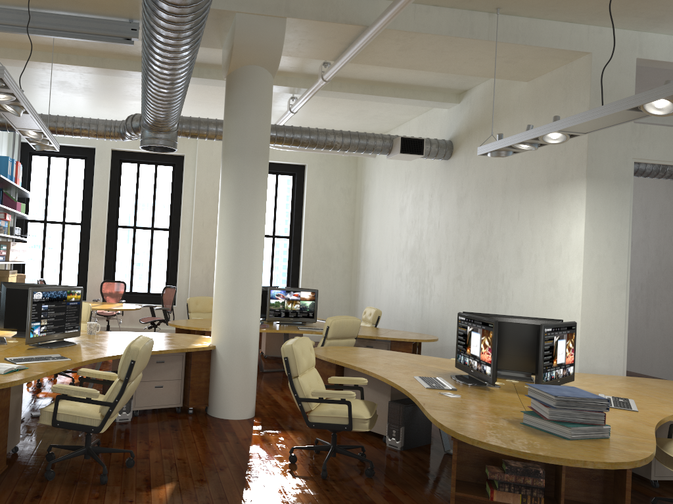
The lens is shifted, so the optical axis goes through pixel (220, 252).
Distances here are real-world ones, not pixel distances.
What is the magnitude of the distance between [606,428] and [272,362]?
6.67m

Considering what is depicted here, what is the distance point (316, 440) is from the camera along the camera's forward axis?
201 inches

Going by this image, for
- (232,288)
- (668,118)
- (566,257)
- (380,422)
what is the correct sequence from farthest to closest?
(668,118) > (566,257) > (232,288) > (380,422)

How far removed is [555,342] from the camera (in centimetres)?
455

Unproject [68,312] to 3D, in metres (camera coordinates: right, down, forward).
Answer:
(-1.49, 0.59, 5.73)

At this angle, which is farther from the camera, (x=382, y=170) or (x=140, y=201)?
(x=140, y=201)

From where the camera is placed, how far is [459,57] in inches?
264

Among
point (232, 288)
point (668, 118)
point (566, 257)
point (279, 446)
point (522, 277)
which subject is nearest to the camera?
point (279, 446)

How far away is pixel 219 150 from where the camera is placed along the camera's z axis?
12.5m

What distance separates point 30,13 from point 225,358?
4100 millimetres

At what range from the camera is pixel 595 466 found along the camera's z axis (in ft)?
9.39

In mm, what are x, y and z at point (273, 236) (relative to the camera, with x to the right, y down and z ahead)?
(1203, -351, 13230)

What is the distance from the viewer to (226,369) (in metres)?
6.07

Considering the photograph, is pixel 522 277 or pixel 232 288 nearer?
pixel 232 288

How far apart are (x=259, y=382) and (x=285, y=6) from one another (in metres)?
4.80

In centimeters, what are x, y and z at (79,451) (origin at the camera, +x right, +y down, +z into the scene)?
(-104, 148, 433)

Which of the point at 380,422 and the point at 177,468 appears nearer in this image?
the point at 177,468

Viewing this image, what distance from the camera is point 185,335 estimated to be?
686 centimetres

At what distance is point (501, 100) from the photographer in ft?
26.0

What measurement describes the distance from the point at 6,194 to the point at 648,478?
1000cm

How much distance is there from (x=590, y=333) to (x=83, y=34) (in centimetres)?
630

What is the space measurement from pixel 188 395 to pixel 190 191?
7129 millimetres

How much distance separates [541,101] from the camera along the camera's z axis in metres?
7.11
